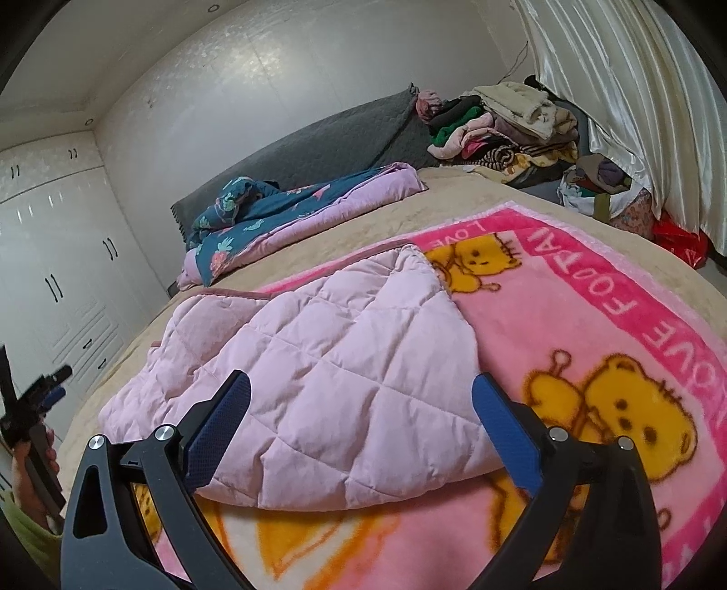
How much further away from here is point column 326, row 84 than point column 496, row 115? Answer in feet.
1.6 ft

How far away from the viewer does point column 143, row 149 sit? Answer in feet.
5.7 ft

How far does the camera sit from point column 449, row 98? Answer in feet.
5.4 ft

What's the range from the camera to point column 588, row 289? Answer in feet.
0.9 ft

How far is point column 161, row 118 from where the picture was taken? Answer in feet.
5.3 ft

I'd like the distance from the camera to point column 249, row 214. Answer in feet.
4.6 ft

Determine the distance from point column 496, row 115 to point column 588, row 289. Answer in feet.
4.6 ft

